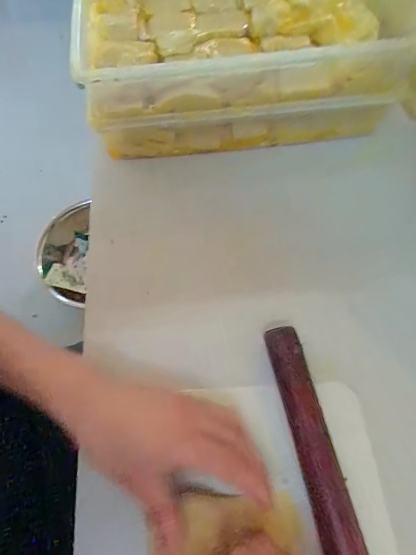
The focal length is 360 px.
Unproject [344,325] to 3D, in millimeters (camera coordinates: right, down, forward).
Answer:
(208, 70, 582)

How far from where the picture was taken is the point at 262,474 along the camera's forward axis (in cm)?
28.5

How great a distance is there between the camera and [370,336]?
58.4 cm

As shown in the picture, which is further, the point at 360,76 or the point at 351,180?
the point at 351,180

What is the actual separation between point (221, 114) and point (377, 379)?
45.5cm

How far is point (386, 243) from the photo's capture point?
20.89 inches

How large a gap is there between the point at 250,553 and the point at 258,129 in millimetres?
394

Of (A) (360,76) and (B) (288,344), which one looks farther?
(A) (360,76)

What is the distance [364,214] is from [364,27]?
221mm

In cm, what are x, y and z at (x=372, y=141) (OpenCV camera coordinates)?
(19.3, -16.2, 43.5)

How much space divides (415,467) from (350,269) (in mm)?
292

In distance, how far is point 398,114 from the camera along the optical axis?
1.409 ft

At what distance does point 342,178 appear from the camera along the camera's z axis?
0.458 m

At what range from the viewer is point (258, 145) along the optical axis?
0.448 metres

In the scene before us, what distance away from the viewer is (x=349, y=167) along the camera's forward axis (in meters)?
0.448

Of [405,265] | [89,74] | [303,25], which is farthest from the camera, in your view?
[405,265]

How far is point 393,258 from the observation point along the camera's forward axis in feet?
1.778

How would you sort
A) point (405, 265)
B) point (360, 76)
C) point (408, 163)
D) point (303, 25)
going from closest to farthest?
point (360, 76) → point (303, 25) → point (408, 163) → point (405, 265)

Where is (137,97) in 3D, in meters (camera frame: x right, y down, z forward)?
(-0.077, -0.196, 0.376)

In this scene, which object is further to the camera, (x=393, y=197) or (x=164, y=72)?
(x=393, y=197)

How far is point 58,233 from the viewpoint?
116.6 centimetres

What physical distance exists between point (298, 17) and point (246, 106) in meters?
0.156

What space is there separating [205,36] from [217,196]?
0.664 ft
